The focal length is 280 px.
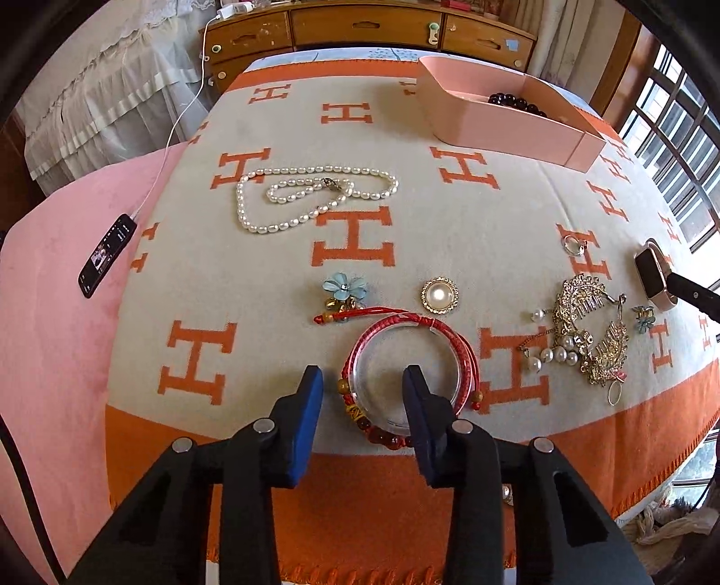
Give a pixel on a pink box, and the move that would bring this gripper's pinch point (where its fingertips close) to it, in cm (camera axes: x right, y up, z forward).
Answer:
(500, 122), offset (11.2, 18.0, 3.2)

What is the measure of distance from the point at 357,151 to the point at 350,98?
102mm

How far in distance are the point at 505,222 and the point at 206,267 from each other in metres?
0.20

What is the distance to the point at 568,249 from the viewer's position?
153mm

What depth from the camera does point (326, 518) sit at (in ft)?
0.33

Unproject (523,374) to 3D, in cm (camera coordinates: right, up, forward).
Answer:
(8.7, -3.6, 12.5)

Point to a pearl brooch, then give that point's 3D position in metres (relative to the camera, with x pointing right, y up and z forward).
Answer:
(440, 295), at (0.043, 0.005, 0.141)

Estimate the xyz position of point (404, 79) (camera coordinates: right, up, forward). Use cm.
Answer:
(5.6, 27.2, 24.8)

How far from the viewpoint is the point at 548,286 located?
14.3cm

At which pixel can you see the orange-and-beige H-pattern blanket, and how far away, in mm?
(356,243), 155 mm

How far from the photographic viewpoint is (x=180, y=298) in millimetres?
144

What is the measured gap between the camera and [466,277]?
0.15 m

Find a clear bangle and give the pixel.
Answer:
(455,339)

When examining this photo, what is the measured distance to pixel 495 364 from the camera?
12.8 cm

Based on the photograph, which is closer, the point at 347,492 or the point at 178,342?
the point at 347,492

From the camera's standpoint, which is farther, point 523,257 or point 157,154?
point 157,154

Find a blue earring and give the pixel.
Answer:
(645, 316)

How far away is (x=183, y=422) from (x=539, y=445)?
0.524ft

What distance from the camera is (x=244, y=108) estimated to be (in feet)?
0.75

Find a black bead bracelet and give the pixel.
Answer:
[513, 101]

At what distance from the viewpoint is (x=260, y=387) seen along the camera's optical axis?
12.6 cm

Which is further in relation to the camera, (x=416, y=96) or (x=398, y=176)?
(x=416, y=96)

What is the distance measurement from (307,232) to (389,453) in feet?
0.42
